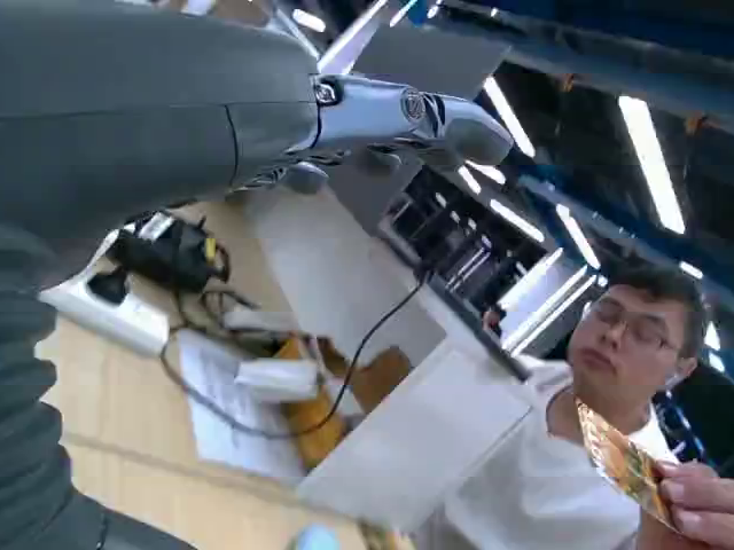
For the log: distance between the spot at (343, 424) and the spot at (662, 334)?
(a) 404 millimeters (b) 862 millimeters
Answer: a
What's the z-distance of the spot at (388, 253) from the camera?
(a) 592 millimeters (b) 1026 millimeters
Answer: a
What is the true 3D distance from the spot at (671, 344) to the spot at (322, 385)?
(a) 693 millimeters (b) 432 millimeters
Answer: b
